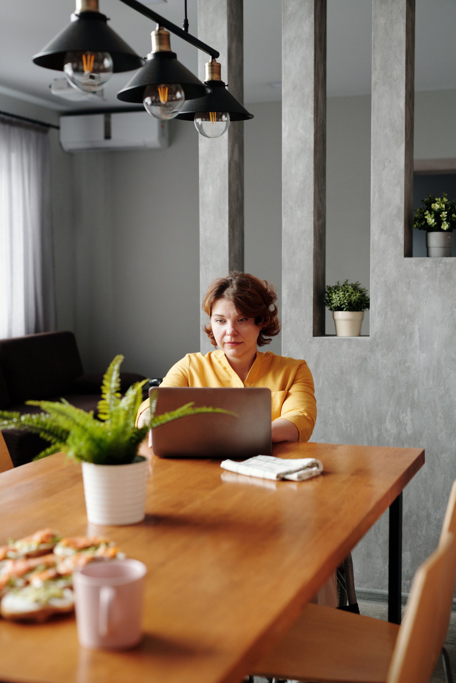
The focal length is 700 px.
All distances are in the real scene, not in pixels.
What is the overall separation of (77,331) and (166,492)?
521cm

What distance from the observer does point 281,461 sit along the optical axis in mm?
1714

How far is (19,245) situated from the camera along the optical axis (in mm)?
5711

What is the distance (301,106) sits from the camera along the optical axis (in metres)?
2.88

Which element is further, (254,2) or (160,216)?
(160,216)

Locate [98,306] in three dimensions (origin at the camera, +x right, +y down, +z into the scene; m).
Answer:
(-1.20, -0.32, 6.50)

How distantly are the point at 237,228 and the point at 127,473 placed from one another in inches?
75.5

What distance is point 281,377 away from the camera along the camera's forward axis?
2279 mm

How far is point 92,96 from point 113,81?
3.74 meters

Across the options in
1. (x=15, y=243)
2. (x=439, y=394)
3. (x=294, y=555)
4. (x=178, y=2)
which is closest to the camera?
(x=294, y=555)

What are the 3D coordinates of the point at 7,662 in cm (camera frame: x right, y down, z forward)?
(-26, 37, 81)

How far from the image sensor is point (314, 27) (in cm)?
285

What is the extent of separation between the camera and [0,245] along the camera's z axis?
553cm

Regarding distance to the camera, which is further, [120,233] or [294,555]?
[120,233]

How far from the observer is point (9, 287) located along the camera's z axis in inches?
220

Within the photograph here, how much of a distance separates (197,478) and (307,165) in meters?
1.67

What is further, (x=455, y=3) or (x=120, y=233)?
(x=120, y=233)

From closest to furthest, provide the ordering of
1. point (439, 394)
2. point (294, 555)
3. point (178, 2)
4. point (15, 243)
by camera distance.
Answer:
1. point (294, 555)
2. point (439, 394)
3. point (178, 2)
4. point (15, 243)

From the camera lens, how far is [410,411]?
2.80m

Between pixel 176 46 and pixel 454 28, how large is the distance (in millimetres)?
1640

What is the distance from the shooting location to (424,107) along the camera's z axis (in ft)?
17.5

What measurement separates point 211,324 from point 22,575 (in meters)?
1.52

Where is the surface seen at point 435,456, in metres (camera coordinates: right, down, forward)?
(0.82, 0.45, 2.77)
